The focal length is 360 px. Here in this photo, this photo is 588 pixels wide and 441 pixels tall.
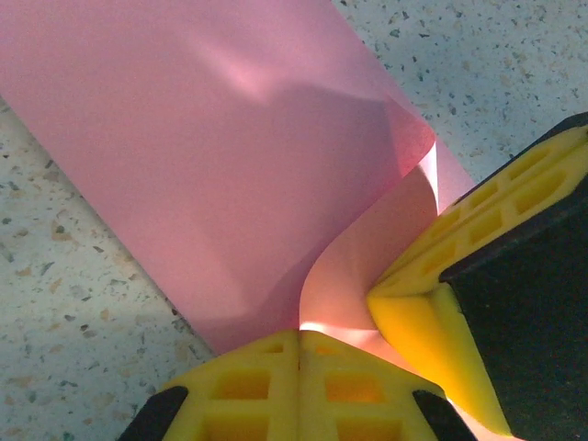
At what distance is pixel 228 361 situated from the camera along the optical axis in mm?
74

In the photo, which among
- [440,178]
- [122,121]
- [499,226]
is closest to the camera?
[499,226]

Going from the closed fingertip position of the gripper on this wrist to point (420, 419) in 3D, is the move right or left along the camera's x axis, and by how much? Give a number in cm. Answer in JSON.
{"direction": "right", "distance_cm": 1.9}

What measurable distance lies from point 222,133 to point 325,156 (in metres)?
0.032

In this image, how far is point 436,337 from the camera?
0.235 ft

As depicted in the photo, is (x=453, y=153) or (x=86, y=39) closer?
(x=86, y=39)

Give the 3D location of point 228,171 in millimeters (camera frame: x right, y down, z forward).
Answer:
(-19, -14, 102)

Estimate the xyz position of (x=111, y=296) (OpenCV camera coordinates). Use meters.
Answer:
(-0.045, 0.019, 0.088)

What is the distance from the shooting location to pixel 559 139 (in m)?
0.081

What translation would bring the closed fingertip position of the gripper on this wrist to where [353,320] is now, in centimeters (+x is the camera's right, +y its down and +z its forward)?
(1.5, -0.6, 0.6)

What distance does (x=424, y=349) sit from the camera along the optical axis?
0.257 feet

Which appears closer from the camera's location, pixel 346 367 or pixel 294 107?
pixel 346 367

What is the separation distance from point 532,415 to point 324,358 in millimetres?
39

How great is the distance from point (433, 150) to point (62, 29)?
117 mm

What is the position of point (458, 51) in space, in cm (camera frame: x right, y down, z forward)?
(6.2, -6.3, 13.4)

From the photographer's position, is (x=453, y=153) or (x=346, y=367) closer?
(x=346, y=367)

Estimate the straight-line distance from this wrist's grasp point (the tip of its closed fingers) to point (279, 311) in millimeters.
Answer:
11

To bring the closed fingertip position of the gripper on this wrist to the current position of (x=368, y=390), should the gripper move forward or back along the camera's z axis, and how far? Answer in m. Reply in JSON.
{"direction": "back", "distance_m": 0.022}

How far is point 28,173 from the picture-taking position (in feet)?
0.294

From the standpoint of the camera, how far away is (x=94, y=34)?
101 millimetres

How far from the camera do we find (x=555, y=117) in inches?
5.46

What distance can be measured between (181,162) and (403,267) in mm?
67

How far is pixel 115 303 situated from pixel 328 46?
4.01 inches

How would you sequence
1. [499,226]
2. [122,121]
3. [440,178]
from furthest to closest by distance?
[440,178] → [122,121] → [499,226]

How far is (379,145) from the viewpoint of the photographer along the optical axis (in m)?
0.117

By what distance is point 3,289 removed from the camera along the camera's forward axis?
83 mm

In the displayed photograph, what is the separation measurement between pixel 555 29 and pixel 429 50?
0.216ft
